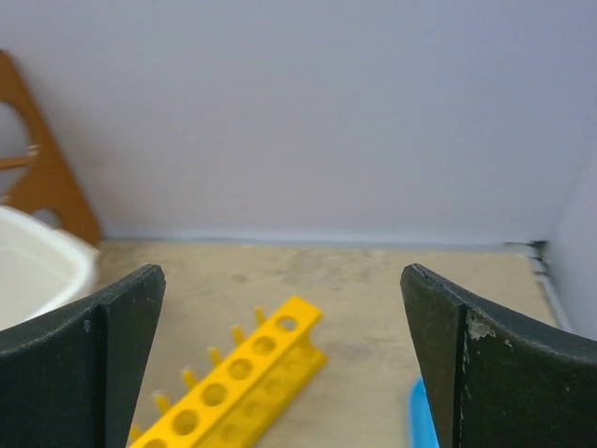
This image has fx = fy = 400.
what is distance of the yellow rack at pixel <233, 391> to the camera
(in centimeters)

Roughly 34.6 cm

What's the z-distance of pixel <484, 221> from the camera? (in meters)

Roughly 0.596 m

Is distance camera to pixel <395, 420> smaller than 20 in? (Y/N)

Y

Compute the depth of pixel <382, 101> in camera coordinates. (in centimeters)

Roughly 49.8 cm

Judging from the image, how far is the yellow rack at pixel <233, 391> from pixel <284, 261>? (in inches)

Roughly 10.6 in

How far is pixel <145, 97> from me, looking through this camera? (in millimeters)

Roughly 523 mm

